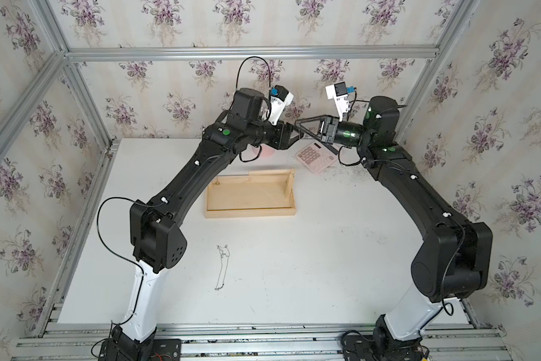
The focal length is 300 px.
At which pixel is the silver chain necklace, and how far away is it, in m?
(224, 253), 0.922 m
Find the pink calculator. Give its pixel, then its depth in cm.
(315, 156), 115.9 cm
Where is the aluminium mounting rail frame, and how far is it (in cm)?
(48, 360), 75.1 cm
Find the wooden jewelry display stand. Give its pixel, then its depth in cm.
(271, 193), 106.7 cm
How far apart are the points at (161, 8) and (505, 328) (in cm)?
127.8
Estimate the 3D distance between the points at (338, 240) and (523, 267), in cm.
43.7
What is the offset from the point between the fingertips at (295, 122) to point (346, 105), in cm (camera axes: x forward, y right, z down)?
-4.1, 11.4, -3.6
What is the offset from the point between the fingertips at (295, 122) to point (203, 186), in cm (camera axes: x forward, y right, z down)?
-17.6, -20.9, 15.0
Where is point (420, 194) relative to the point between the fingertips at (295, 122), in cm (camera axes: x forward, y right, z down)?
-21.5, 18.6, 16.2
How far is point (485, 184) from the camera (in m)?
0.838
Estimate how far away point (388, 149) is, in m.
0.645
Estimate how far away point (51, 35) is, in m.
0.884
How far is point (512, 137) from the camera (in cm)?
75.7
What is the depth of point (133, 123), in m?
1.195
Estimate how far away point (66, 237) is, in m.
0.993
